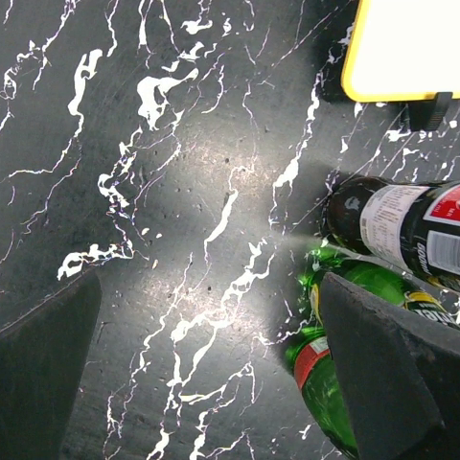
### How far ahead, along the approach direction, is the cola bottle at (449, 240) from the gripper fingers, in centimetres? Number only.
3.2

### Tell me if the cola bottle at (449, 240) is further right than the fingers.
Yes.

